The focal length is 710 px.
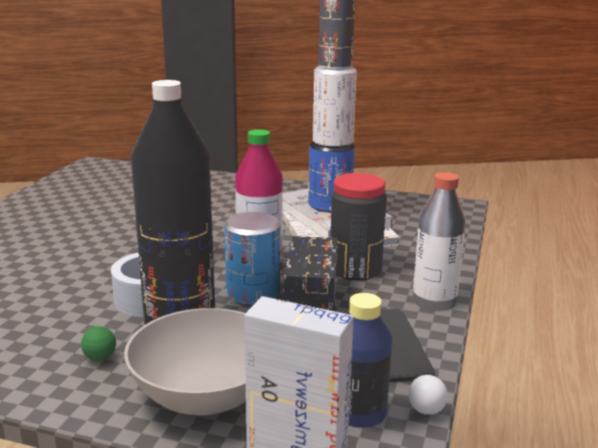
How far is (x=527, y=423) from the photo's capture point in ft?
6.624

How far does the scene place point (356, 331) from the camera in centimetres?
68.6

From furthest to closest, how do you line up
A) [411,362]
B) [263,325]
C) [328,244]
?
[328,244], [411,362], [263,325]

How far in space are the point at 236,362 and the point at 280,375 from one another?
203mm

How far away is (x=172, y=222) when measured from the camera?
30.63 inches

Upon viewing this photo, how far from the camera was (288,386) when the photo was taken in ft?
1.991

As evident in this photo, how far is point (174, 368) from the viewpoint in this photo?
790 millimetres

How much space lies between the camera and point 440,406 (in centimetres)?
72.1

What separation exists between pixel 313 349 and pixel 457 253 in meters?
0.388

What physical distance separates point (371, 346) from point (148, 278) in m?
0.284

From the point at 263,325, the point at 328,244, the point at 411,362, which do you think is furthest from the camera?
the point at 328,244

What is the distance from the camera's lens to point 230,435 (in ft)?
2.303

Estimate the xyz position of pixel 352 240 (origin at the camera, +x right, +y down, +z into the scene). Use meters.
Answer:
(0.075, 0.023, 0.988)

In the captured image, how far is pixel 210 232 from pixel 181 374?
164mm

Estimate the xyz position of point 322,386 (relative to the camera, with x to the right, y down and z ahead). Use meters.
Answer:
(0.020, 0.137, 0.593)

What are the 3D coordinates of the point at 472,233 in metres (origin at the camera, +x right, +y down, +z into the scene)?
(0.288, 0.016, 1.182)

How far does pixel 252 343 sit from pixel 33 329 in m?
0.405

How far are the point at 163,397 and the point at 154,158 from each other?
0.820 feet

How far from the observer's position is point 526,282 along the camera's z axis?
2830 millimetres

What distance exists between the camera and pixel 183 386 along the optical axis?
768mm

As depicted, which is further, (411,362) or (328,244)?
(328,244)

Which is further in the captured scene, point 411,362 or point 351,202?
point 351,202
